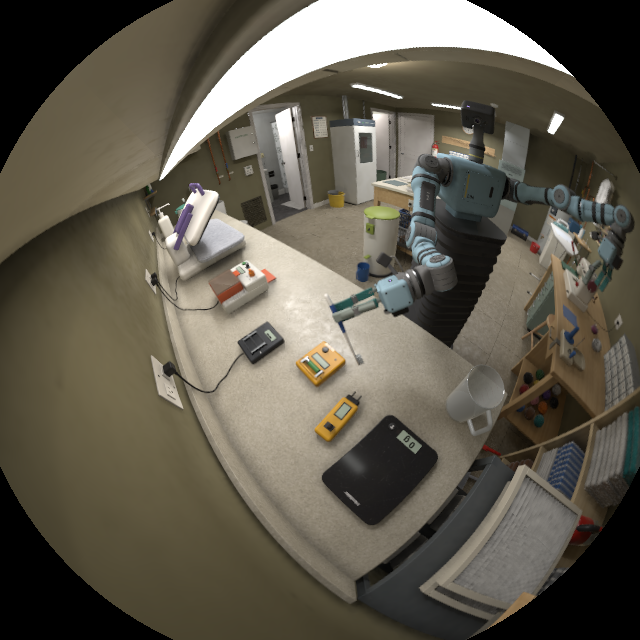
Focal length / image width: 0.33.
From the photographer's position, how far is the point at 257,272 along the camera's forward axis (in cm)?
74.9

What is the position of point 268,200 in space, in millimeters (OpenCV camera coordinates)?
(-842, -1955, 3022)

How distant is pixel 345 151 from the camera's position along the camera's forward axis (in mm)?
2912

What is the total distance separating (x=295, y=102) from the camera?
207.8cm

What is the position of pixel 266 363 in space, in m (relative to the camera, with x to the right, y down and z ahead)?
(-0.152, 0.124, 0.583)

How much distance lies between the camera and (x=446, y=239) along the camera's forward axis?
64.5 centimetres

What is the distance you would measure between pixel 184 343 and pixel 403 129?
19.684ft

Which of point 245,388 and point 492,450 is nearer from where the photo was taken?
point 245,388

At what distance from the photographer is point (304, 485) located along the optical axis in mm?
364

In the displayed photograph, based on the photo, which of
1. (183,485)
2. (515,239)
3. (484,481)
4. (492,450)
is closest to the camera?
(183,485)

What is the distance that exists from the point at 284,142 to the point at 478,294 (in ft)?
13.810

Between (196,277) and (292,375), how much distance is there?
764mm

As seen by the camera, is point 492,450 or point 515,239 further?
point 515,239

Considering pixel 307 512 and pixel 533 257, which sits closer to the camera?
pixel 307 512

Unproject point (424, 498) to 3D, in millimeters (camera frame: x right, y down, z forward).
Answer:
(228, 389, 306)

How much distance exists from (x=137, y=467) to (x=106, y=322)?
0.252 m

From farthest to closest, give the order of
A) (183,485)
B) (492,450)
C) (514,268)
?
(514,268)
(492,450)
(183,485)

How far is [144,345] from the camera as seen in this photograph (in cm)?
35.7

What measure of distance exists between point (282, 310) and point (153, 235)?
1501 mm

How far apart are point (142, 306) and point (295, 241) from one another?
262.8 centimetres

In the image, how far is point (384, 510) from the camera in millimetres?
295

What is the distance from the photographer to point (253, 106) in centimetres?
14.7

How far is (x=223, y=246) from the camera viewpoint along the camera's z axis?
0.876 meters
